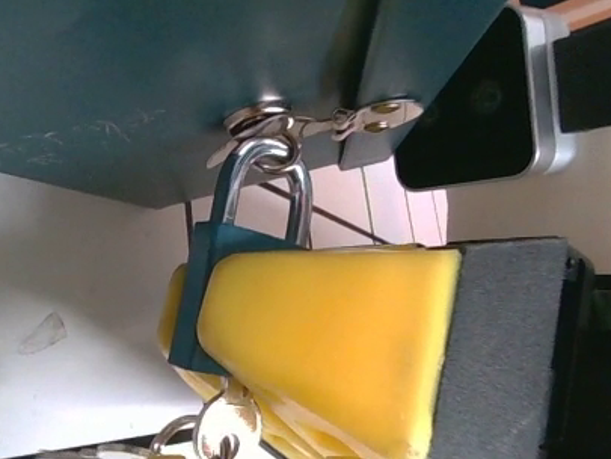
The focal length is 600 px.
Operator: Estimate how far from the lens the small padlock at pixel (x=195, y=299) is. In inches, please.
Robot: The depth at the small padlock at pixel (x=195, y=299) is 3.7 inches.
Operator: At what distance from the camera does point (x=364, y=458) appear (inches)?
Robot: In camera coordinates, point (x=364, y=458) has a depth of 3.6 inches.
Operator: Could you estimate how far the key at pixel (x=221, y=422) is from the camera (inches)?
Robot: From the viewpoint of this photo, the key at pixel (x=221, y=422) is 3.9 inches away.
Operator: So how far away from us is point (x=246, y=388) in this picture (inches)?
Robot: In this image, the depth of point (x=246, y=388) is roughly 3.9 inches.
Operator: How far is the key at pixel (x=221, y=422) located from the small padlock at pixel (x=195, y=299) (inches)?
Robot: The segment joining the key at pixel (x=221, y=422) and the small padlock at pixel (x=195, y=299) has a length of 0.9 inches.
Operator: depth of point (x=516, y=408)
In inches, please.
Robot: From where the picture was taken, point (x=516, y=408) is about 4.2 inches away.
